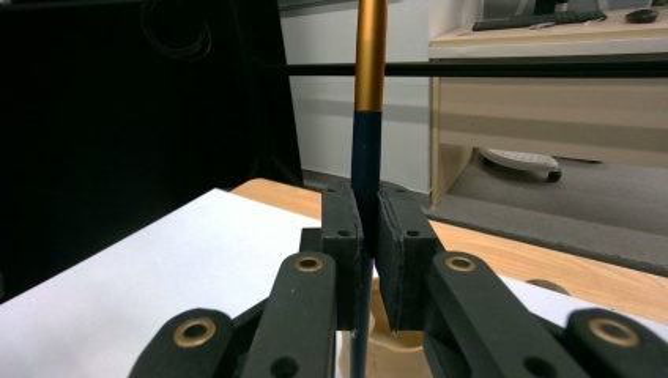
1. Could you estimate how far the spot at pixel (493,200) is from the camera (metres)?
1.605 metres.
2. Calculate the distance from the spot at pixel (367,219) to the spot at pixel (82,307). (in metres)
0.451 metres.
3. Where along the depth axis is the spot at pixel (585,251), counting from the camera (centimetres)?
125.4 centimetres.
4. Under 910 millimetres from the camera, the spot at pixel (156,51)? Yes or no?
No.
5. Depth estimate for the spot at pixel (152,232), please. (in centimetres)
53.9 centimetres.
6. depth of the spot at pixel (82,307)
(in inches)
15.9 inches.
